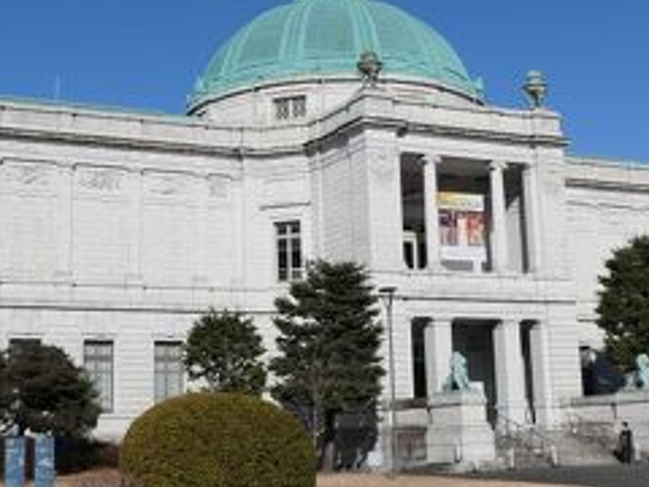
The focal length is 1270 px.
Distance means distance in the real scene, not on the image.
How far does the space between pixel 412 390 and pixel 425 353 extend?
238 centimetres

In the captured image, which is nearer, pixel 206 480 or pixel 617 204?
pixel 206 480

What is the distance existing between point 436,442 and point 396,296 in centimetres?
669

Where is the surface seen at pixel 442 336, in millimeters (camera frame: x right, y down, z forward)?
(4428, 3471, 48523)

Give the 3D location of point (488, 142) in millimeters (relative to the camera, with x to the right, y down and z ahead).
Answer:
(6668, -4150, 51861)

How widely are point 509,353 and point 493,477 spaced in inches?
552

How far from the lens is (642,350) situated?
53445 mm

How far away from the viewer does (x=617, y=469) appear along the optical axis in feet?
131

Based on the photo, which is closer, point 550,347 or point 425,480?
point 425,480

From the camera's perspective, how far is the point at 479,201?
2029 inches

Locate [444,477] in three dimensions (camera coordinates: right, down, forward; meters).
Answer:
(3.30, 6.37, 35.64)

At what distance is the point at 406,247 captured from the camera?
53750mm

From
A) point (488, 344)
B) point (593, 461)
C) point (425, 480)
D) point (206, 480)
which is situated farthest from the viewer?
point (488, 344)

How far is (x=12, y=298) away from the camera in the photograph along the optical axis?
46975 mm

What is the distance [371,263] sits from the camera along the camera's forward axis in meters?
47.4

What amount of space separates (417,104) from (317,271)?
979cm

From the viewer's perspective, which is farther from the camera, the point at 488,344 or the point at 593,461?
the point at 488,344

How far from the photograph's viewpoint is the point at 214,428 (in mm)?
26715

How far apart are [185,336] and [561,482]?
19.7 metres

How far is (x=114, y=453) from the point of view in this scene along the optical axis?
4011cm

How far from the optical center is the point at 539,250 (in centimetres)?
5188

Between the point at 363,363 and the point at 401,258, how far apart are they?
765cm

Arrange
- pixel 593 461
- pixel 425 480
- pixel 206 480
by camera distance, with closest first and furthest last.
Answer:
pixel 206 480, pixel 425 480, pixel 593 461
